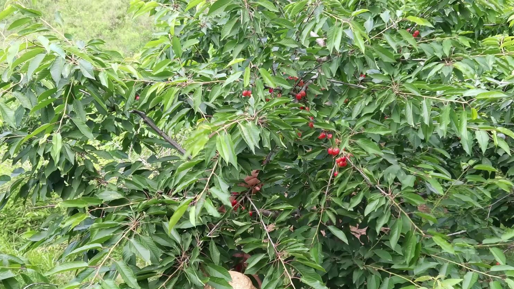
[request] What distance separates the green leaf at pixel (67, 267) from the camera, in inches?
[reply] 52.3 in.
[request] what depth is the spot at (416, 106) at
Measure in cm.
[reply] 180.3 cm.
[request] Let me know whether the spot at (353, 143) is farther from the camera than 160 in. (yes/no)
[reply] No.
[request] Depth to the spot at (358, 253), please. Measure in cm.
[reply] 197.9 cm.
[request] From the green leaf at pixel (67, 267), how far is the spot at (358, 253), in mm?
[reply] 1127 mm.
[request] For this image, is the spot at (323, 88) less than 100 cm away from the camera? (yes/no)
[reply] No.
